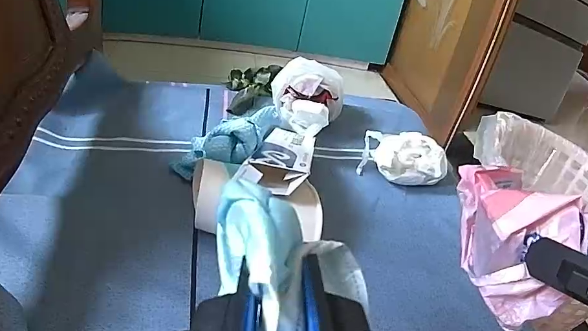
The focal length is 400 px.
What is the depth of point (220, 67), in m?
1.494
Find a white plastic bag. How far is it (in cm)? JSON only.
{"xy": [406, 157], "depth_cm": 35.8}
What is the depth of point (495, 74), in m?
1.624
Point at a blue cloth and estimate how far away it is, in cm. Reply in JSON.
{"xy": [233, 139], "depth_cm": 33.1}
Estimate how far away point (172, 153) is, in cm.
36.0
